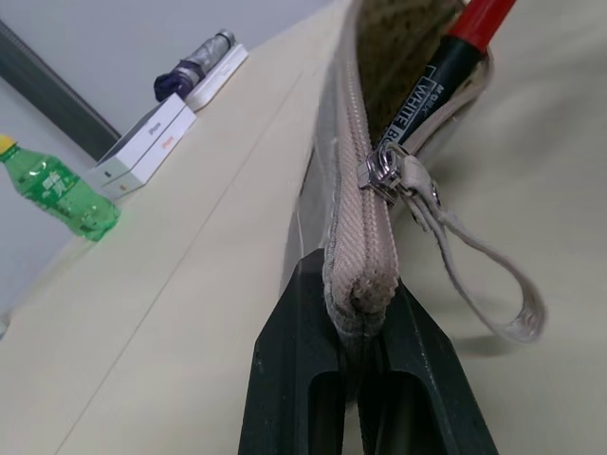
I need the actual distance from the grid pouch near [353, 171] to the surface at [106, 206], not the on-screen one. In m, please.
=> 0.476 m
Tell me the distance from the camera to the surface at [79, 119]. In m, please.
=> 0.830 m
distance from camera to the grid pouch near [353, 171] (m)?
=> 0.076 m
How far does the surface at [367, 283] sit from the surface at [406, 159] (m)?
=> 0.027 m
